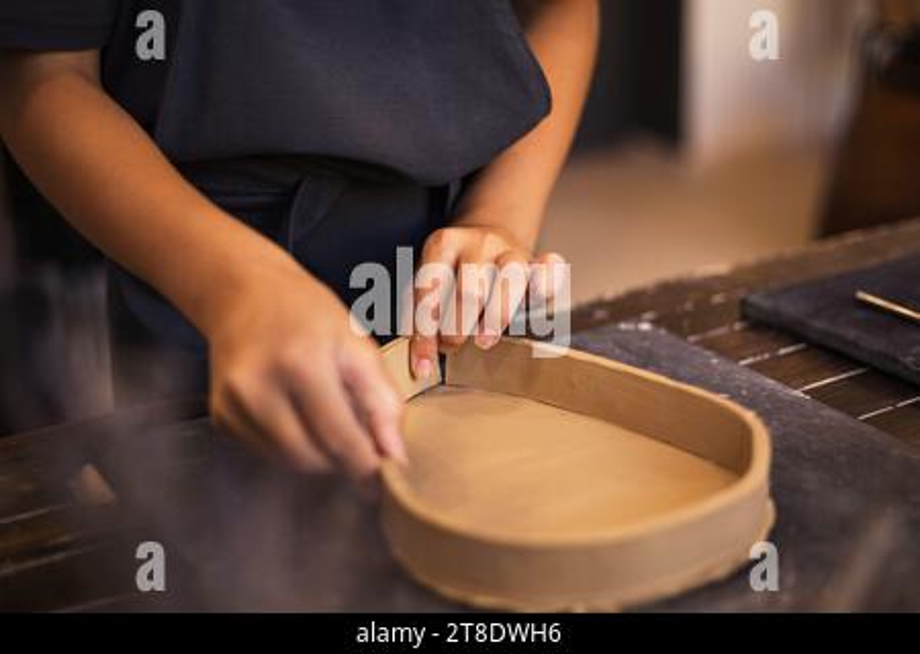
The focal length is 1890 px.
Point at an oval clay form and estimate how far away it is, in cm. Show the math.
Position in the image: (571, 479)
Opposite edges: (387, 466), (767, 495)
Apparent size = √((767 − 387)² + (495 − 466)²) = 381 px
Physical size ≈ 21.0 cm
Depth = focal length × physical size ÷ apparent size = 1890 × 21.0 ÷ 381 = 104.2 cm
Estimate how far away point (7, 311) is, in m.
1.49
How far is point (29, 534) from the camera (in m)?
1.06
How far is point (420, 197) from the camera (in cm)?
128.0
